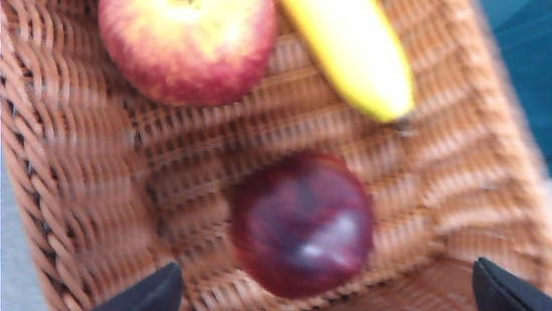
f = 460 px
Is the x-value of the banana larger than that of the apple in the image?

Yes.

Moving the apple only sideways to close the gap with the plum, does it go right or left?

Right.

